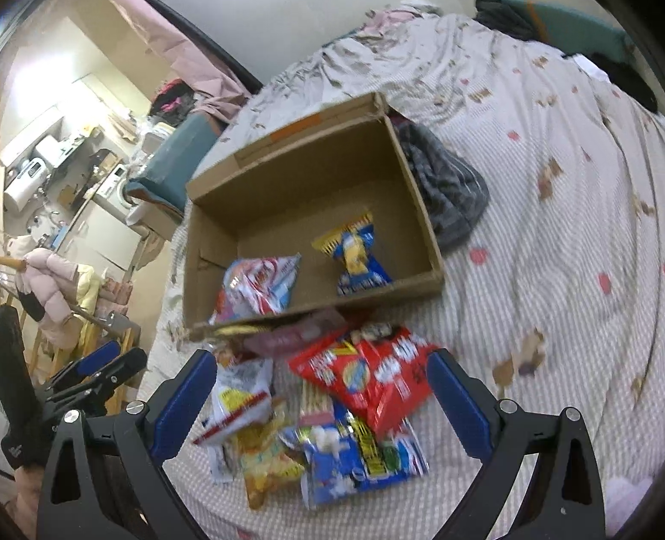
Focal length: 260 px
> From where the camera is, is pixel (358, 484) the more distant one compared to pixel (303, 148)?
No.
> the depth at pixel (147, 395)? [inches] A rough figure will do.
13
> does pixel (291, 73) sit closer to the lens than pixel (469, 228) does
No.
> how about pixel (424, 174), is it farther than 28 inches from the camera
No.
